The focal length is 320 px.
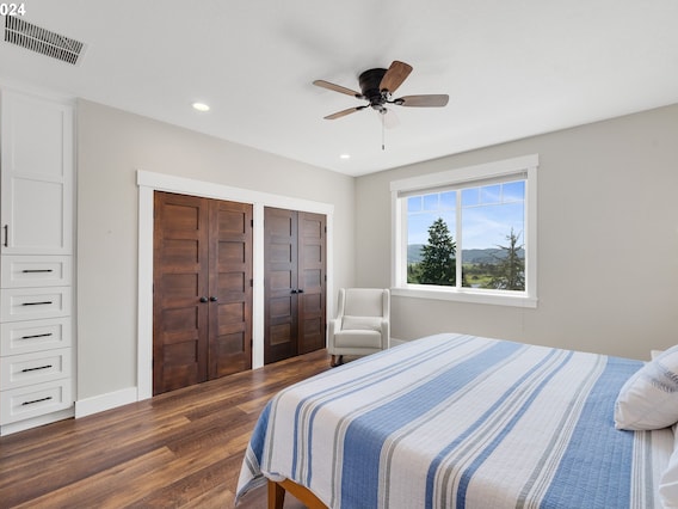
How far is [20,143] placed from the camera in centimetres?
258

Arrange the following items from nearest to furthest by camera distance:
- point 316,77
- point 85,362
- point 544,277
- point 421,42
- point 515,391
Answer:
point 515,391
point 421,42
point 316,77
point 85,362
point 544,277

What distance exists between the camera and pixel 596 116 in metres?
2.86

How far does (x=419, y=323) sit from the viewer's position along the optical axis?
437 cm

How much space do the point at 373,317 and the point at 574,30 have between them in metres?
3.40

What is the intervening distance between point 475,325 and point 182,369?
3.33m

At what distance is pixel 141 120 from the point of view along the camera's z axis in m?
3.10

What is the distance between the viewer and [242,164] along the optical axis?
3.84m

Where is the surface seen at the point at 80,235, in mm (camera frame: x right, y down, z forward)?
(-2169, -156, 2785)

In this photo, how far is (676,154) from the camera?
258cm

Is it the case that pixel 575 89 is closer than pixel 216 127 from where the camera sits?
Yes

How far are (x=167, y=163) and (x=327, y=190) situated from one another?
2.19 metres

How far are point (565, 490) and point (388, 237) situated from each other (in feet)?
13.0

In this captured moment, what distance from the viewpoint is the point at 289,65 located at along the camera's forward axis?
2218 millimetres

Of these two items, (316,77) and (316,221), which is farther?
(316,221)

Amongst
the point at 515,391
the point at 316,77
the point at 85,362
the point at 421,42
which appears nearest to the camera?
the point at 515,391

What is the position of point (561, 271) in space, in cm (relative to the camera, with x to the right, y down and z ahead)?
(233, 18, 320)

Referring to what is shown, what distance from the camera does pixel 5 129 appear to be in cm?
252

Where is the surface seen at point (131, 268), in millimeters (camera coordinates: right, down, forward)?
(-1918, 127, 3053)

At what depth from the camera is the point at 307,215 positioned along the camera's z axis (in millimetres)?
4530

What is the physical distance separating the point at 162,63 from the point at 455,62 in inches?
79.4

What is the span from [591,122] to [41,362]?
5.28 meters

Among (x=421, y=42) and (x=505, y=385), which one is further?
(x=421, y=42)
